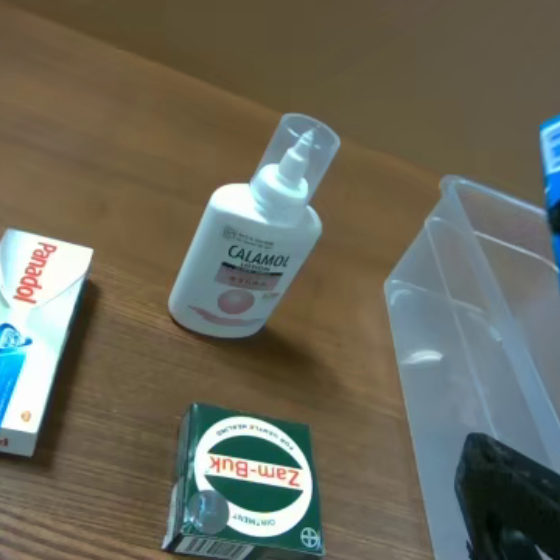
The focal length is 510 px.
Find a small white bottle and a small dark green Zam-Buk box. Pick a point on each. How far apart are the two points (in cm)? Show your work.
Small white bottle: at (255, 238), depth ≈ 25.4 cm
Small dark green Zam-Buk box: at (245, 492), depth ≈ 22.0 cm
Gap in the image plane ≈ 11.4 cm
Depth gap = 25.4 - 22.0 = 3.4 cm
Total distance = sqrt(gap in the image plane^2 + depth gap^2) = sqrt(11.4^2 + 3.4^2) = 11.9 cm
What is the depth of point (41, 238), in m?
0.286
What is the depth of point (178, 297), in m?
0.301
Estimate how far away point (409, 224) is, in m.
0.497
